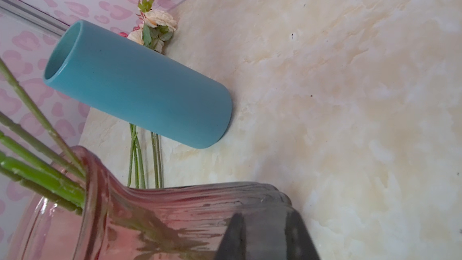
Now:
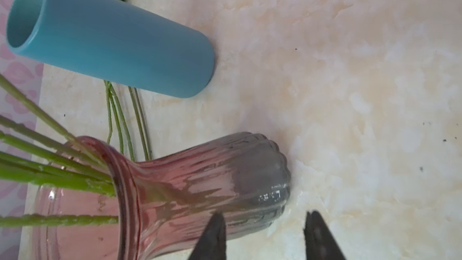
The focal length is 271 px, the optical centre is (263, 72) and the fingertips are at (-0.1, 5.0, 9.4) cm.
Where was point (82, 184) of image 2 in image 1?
[53, 182]
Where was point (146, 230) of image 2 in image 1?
[113, 251]
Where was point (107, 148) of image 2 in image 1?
[91, 156]
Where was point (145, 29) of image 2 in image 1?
[165, 73]
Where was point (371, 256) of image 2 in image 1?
out of view
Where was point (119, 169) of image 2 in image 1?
[95, 175]
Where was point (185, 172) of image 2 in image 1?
[176, 208]
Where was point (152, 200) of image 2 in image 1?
[125, 219]
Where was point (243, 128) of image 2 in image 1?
[254, 180]
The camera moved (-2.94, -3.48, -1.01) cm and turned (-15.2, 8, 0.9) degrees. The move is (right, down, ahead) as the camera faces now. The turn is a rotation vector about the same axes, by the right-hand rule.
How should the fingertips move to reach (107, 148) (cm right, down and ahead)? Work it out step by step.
Match in image 1: (91, 156)
Lens distortion: small
Corrected for the turn = (91, 156) rotated by (15.2, -8, -0.9) degrees = (44, 89)
Disparity in x = 44 - 107 = -63 px
Pixels from centre = 44 - 263 = -219 px
Depth = (focal length * move right - pixels from centre * move ahead) / disparity = (271 * (-2.94) - (-219) * (-1.01)) / (-63) = (-796.74 - 221.19) / (-63) = -1017.93 / (-63) = 16.2 cm
Right of the camera ≈ -9.4 cm
Down from the camera ≈ 4.2 cm
From the fingertips = (right, down, depth) - fingertips = (-9.4, 4.2, 16.2) - (-0.1, 5.0, 9.4) = (-9.3, -0.8, 6.8) cm
Is that point where the fingertips would close? no
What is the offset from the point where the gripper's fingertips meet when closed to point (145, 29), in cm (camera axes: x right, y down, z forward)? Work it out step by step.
Match in image 1: (165, 73)
Lens distortion: small
Corrected for the turn = (165, 73) rotated by (15.2, -8, -0.9) degrees = (114, -1)
Disparity in x = 114 - 145 = -31 px
Pixels from centre = 114 - 263 = -149 px
Depth = (focal length * move right - pixels from centre * move ahead) / disparity = (271 * (-2.94) - (-149) * (-1.01)) / (-31) = (-796.74 - 150.49) / (-31) = -947.23 / (-31) = 30.6 cm
Right of the camera ≈ -13.3 cm
Down from the camera ≈ -4.5 cm
From the fingertips = (right, down, depth) - fingertips = (-13.3, -4.5, 30.6) - (-0.1, 5.0, 9.4) = (-13.2, -9.5, 21.2) cm
Is that point where the fingertips would close? no
